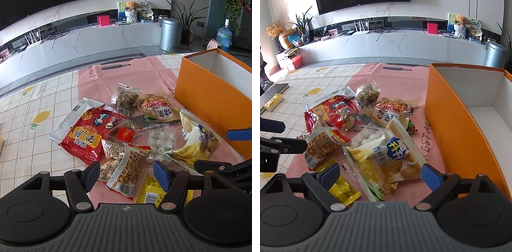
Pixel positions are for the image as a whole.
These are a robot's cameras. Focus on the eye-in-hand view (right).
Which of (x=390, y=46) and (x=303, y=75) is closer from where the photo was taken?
(x=303, y=75)

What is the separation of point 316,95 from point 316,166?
0.844 feet

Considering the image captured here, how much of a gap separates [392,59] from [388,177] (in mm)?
1588

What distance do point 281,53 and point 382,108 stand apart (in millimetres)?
2492

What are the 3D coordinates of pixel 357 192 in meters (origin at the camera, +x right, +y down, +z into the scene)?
(-0.042, 0.099, 0.199)

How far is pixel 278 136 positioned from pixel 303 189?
1.067ft

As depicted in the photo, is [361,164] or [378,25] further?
[378,25]

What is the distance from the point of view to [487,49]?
1102 millimetres

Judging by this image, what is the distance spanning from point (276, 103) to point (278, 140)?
40.5 cm

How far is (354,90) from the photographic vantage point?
1.304 ft

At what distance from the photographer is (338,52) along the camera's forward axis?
1.666m

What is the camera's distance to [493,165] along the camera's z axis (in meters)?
0.102

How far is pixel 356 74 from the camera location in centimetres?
46.4

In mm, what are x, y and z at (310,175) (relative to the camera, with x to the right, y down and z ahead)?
(-48, 31, 80)

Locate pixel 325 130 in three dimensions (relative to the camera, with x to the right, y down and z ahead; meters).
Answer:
(-0.104, 0.007, 0.234)

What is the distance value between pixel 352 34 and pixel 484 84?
173.3 centimetres

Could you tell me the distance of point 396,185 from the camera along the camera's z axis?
0.195 meters

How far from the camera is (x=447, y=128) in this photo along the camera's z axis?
0.674 ft

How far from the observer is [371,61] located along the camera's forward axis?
1551mm

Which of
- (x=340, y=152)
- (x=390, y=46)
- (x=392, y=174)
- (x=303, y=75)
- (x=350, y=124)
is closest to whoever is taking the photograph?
(x=392, y=174)

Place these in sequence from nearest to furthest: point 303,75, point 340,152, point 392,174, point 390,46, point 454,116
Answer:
point 454,116
point 392,174
point 340,152
point 303,75
point 390,46

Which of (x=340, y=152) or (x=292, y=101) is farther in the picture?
(x=292, y=101)

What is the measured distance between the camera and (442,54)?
1412 millimetres
